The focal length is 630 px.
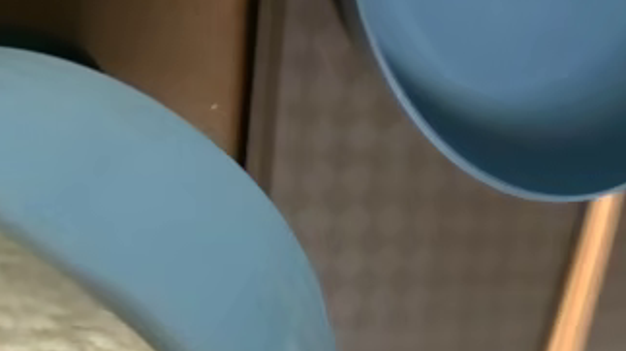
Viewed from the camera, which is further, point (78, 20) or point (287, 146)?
point (287, 146)

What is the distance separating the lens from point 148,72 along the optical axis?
22.7 centimetres

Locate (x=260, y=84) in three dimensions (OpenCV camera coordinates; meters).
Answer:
(-0.020, -0.035, 0.241)

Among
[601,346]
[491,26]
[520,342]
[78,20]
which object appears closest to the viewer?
[78,20]

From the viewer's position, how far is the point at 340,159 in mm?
258

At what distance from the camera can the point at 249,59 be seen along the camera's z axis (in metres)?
0.24

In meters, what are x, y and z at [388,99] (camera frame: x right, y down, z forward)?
(0.032, -0.032, 0.263)

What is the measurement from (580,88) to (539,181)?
0.07 m

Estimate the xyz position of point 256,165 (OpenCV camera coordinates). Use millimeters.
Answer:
(-22, -4, 245)

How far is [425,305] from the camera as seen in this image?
28.6cm

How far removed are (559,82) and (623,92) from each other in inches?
1.13

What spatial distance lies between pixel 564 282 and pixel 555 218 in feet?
0.12

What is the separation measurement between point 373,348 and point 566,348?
11.6 centimetres

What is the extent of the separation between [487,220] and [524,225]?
0.02m

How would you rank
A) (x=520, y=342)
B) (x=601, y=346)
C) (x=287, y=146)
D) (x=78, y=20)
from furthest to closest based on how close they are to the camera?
(x=601, y=346) → (x=520, y=342) → (x=287, y=146) → (x=78, y=20)

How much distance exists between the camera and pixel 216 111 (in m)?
0.24

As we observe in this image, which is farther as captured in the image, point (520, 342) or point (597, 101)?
point (520, 342)

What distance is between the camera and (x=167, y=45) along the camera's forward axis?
228 millimetres

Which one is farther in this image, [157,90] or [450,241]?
[450,241]

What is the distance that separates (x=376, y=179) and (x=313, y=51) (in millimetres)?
60

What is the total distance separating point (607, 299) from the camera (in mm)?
332

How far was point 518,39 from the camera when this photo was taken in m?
0.28

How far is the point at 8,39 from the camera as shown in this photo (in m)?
0.21
